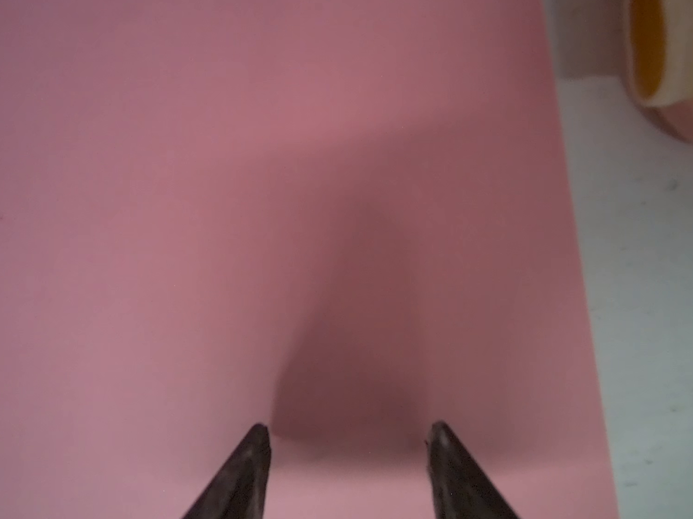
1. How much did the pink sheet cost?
Can't tell from the photo.
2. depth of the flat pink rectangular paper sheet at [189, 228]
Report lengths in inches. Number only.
3.9
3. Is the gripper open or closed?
The gripper is open, with a gap between its two dark fingertips.
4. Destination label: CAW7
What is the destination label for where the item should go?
The destination label is CAW7.
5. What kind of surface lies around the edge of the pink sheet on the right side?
It is a pale, whitish-grey surface with some small dark specks.
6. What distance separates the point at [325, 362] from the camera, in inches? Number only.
4.0
